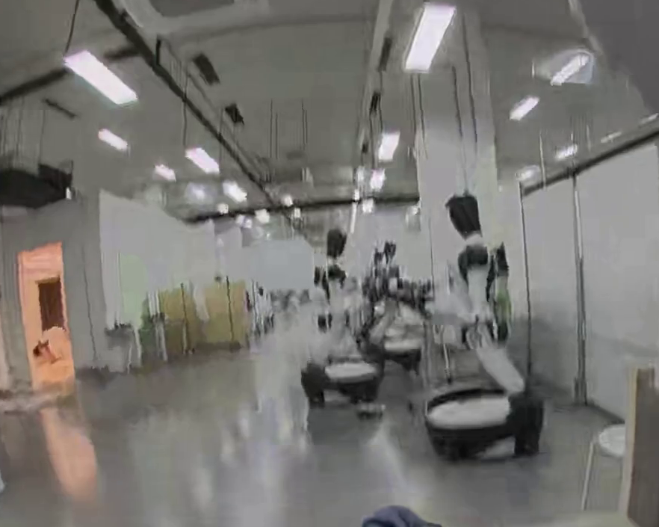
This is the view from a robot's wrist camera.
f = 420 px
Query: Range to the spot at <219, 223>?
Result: 7.990 m
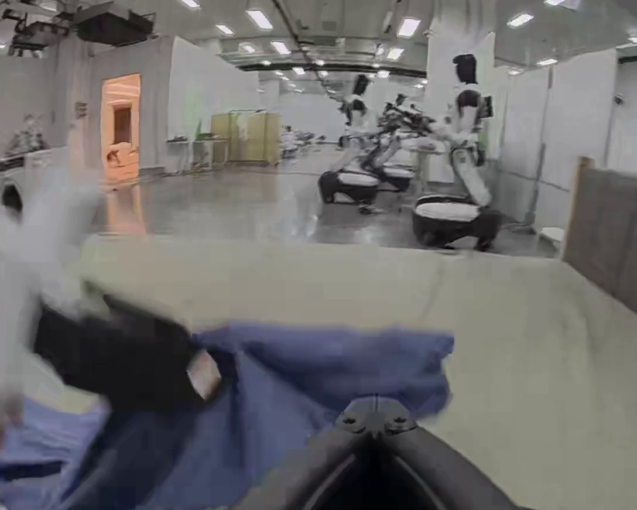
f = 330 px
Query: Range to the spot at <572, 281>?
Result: 0.759 m
